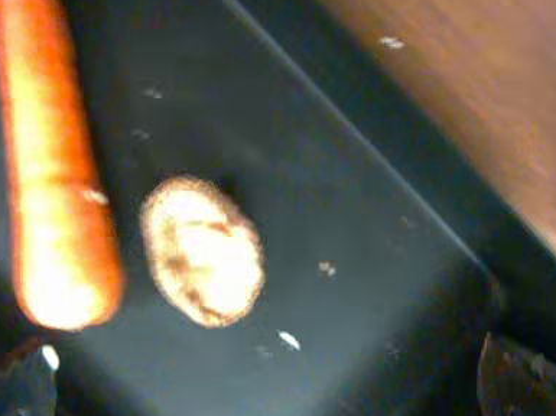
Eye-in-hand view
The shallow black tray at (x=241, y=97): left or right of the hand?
left

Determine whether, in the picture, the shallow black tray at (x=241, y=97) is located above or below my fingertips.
above

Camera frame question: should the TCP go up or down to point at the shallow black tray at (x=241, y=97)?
up

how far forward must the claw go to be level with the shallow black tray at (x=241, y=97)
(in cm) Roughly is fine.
12

